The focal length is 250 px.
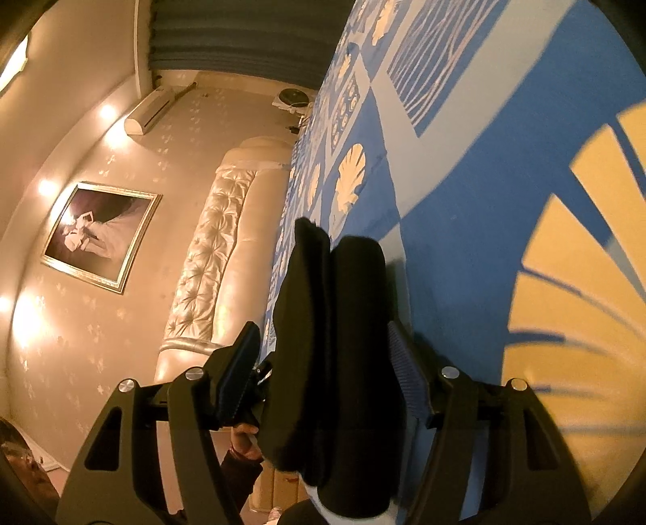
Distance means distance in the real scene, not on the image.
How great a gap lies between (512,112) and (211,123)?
2856 mm

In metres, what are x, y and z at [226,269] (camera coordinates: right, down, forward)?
(-0.539, 0.049, 1.311)

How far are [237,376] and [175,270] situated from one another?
5.706 feet

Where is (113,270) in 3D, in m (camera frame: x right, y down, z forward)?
(-1.535, 0.071, 1.334)

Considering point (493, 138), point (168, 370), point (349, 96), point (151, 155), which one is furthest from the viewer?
point (151, 155)

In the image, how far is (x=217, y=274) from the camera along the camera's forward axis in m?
1.301

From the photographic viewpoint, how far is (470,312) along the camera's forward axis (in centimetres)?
8.7

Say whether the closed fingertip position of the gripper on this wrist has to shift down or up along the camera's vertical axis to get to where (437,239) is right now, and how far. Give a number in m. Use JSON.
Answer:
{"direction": "up", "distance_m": 0.047}

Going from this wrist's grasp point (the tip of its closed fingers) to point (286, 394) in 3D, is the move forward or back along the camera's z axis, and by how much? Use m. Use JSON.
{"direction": "back", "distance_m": 0.028}

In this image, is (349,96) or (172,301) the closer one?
(349,96)

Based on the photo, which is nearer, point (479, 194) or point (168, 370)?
point (479, 194)

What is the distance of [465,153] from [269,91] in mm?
3326

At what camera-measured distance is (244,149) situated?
1.748m

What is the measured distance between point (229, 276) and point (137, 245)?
2.990 ft

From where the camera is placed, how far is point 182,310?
3.970 ft

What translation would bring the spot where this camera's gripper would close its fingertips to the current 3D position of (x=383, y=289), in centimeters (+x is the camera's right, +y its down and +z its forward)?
(3.2, -2.1, 0.4)

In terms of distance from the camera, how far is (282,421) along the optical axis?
0.302ft

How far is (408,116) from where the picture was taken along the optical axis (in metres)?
0.161

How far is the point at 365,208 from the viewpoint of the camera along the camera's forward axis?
0.735 ft

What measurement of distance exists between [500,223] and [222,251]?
1.454 meters

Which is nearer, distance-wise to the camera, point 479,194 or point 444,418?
point 444,418

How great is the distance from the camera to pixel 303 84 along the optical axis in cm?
244.7

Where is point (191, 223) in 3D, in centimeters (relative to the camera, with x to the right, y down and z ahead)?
(-99.6, -28.1, 168.2)

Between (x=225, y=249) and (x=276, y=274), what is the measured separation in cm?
45.3

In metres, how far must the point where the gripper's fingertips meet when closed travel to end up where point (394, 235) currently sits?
0.079

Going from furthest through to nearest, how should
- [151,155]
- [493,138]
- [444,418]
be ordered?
[151,155], [493,138], [444,418]

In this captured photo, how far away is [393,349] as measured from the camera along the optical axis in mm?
106
